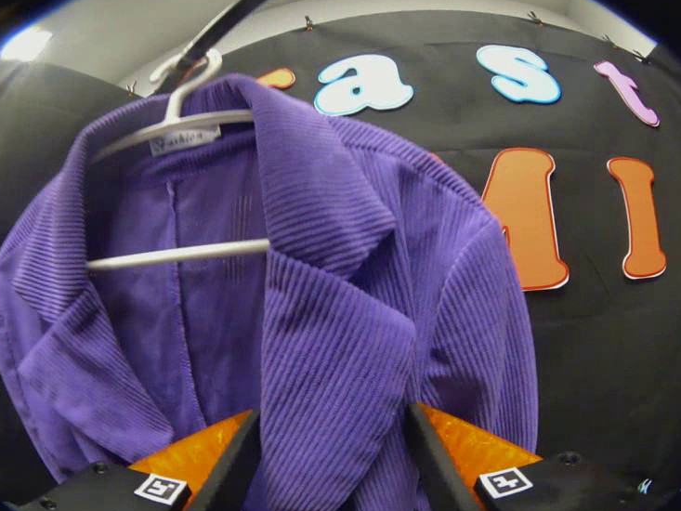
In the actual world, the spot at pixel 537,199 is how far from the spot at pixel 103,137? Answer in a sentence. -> The Euclidean distance from the spot at pixel 537,199 to the spot at pixel 103,137 measures 655 mm.
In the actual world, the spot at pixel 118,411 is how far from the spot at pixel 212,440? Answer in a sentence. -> The Euclidean distance from the spot at pixel 118,411 to the spot at pixel 212,440 measures 96 mm.
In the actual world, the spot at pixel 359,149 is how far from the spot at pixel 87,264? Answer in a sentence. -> The Euclidean distance from the spot at pixel 359,149 to the spot at pixel 87,264 measures 190 mm.
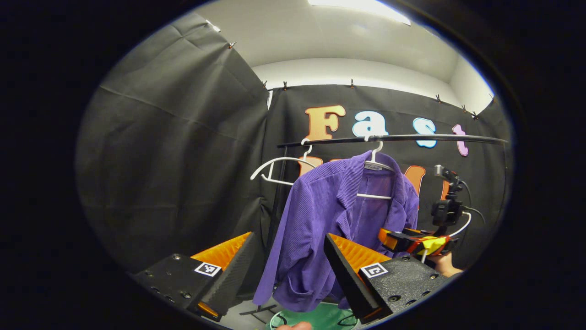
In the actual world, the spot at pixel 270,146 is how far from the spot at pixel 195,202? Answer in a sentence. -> The Euclidean distance from the spot at pixel 270,146 to the spot at pixel 195,202 measures 662 mm.
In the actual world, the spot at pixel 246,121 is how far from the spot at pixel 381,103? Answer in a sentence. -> The Euclidean distance from the spot at pixel 246,121 to the spot at pixel 381,103 measures 887 mm.
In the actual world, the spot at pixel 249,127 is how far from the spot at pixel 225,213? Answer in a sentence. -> The Euclidean distance from the spot at pixel 249,127 to the spot at pixel 225,213 measures 602 mm.
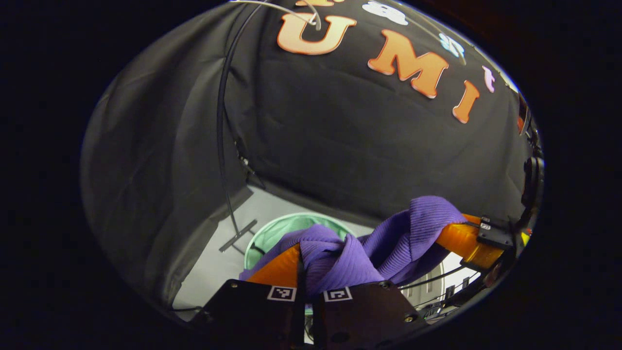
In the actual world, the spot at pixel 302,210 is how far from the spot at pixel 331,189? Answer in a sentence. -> The Euclidean distance from the spot at pixel 302,210 to the spot at pixel 331,189 measures 251 mm.
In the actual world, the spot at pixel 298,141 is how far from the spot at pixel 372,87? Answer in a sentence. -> The Euclidean distance from the spot at pixel 298,141 to the spot at pixel 372,87 measures 542 mm.
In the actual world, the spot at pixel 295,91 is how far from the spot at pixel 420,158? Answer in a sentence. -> The Euclidean distance from the spot at pixel 295,91 to the spot at pixel 420,158 measures 796 mm.
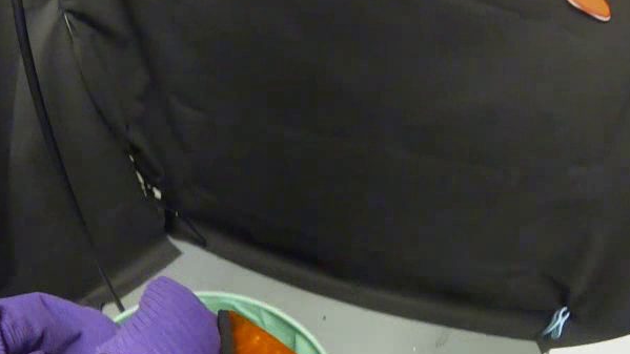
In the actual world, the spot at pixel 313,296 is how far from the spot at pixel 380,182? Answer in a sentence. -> The Euclidean distance from the spot at pixel 313,296 to the spot at pixel 380,182 measures 510 mm.
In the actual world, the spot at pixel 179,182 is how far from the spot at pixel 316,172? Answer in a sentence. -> The Euclidean distance from the spot at pixel 179,182 to the spot at pixel 316,172 measures 430 mm.
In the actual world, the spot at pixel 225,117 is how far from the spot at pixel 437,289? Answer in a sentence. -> The Euclidean distance from the spot at pixel 225,117 to the spot at pixel 437,289 measures 835 mm.
